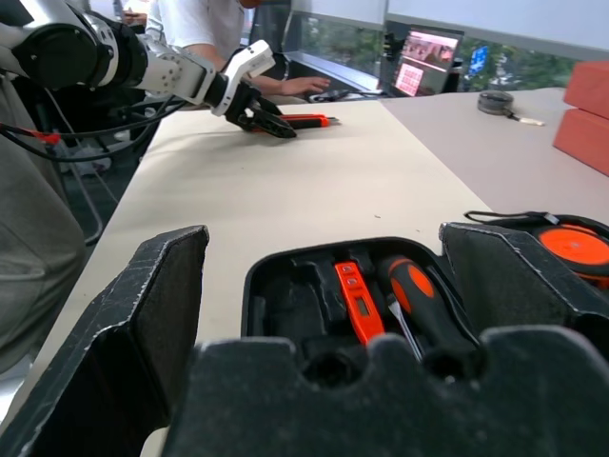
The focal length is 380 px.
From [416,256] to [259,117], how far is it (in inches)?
13.94

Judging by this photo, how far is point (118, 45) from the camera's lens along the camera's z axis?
14.76 inches

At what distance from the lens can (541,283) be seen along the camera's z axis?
0.204 ft

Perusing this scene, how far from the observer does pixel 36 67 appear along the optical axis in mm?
315

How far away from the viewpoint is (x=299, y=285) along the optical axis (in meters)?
0.282

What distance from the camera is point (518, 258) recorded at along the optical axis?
68 mm

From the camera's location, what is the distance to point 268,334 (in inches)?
9.70

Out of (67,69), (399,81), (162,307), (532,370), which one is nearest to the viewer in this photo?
(532,370)

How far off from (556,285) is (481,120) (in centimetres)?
65.6

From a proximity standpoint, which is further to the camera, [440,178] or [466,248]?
[440,178]

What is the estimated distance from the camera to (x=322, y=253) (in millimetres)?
285

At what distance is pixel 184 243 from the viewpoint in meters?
0.082

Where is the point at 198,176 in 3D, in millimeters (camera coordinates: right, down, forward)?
(-130, -67, 466)

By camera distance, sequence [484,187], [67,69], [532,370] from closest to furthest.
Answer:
[532,370] < [67,69] < [484,187]

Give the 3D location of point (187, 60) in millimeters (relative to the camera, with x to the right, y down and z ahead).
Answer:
(-140, -207, 452)

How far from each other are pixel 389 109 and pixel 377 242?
1.541 feet

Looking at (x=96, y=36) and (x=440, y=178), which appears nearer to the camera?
(x=96, y=36)

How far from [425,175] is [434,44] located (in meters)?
0.730

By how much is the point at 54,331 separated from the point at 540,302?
1.081 ft

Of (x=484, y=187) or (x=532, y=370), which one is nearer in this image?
(x=532, y=370)

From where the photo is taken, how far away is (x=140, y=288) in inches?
2.46

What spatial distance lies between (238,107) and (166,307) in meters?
0.508

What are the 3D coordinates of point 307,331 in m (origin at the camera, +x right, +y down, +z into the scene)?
(0.004, 0.069, 0.253)
